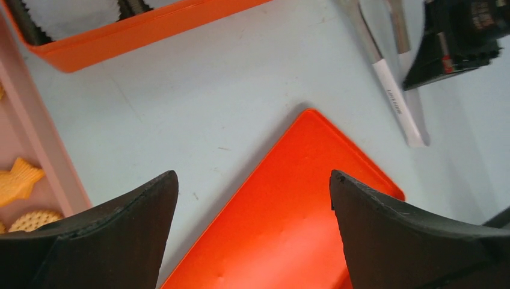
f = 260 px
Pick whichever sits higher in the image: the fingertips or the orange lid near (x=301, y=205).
The fingertips.
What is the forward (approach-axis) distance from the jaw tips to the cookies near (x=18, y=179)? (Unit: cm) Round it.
5 centimeters.
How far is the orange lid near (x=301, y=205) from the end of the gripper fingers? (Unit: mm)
211 millimeters.
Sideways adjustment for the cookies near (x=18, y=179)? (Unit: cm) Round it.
23 centimeters to the left.
